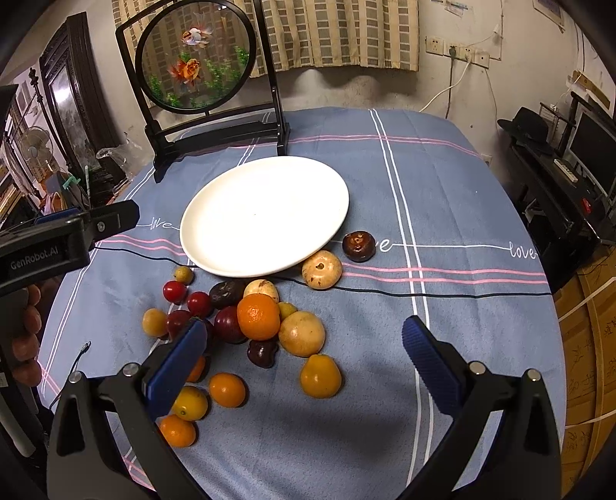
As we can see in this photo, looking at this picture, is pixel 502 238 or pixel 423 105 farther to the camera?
pixel 423 105

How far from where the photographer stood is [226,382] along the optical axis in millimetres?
192

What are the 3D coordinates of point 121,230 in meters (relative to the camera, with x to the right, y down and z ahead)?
(-0.110, -0.012, 0.109)

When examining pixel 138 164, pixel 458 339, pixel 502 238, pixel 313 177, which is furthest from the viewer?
pixel 138 164

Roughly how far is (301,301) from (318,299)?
0.065ft

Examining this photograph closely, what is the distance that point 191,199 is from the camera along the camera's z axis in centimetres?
41.9

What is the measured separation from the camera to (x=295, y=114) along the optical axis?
0.61m

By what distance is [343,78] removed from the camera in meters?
0.87

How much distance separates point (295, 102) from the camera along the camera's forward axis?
101.1 cm

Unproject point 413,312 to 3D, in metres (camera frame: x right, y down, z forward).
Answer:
(0.119, 0.068, 0.234)

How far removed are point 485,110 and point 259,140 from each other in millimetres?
1135

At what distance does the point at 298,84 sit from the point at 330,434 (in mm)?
1223

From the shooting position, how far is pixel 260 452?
0.533 ft

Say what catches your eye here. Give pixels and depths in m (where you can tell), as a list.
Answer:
- dark brown fruit (359,246): 0.282 m
- black-framed round goldfish screen (196,57)
- white plate (265,214): 0.356 m
- orange tangerine (258,316): 0.204 m

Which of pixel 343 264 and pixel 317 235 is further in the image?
pixel 317 235

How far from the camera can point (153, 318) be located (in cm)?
23.8

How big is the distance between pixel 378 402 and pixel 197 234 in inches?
12.92

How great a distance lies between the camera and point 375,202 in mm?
342
